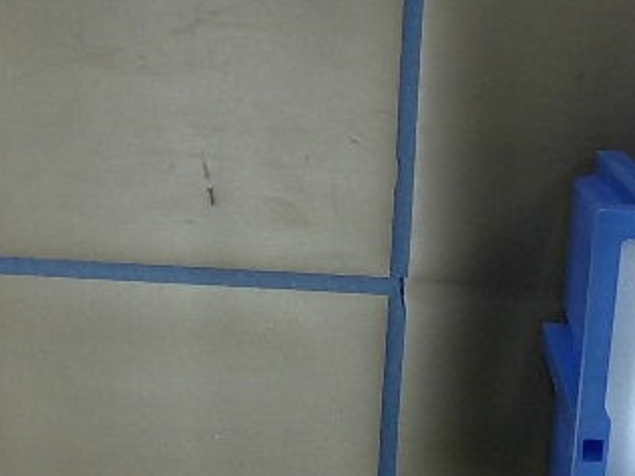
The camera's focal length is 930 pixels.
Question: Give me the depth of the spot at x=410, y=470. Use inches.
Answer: 20.8 in

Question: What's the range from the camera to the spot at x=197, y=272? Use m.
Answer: 0.513 m

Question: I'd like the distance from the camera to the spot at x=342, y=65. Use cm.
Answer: 47.3 cm

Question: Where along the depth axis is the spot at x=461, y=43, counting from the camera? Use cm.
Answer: 46.1 cm

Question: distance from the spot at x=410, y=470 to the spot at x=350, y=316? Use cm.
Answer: 9.9 cm

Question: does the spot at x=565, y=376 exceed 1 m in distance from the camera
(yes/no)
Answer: no

